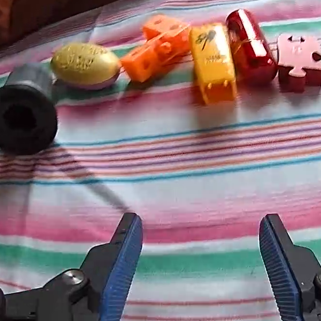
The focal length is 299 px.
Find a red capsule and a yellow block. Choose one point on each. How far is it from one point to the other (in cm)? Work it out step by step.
Red capsule: pixel (250, 47), depth: about 19.1 cm
Yellow block: pixel (214, 64), depth: about 18.0 cm
Offset across the image: about 3.0 cm
Depth offset = 19.1 - 18.0 = 1.1 cm
Straight-line distance = sqrt(offset across the image^2 + depth offset^2) = sqrt(3.0^2 + 1.1^2) = 3.2 cm
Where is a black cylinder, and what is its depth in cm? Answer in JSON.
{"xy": [20, 117], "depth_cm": 18.4}
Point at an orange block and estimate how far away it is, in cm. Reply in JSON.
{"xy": [158, 47], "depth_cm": 21.4}
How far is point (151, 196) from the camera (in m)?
0.164
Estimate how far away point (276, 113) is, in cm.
18.3
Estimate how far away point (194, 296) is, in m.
0.126
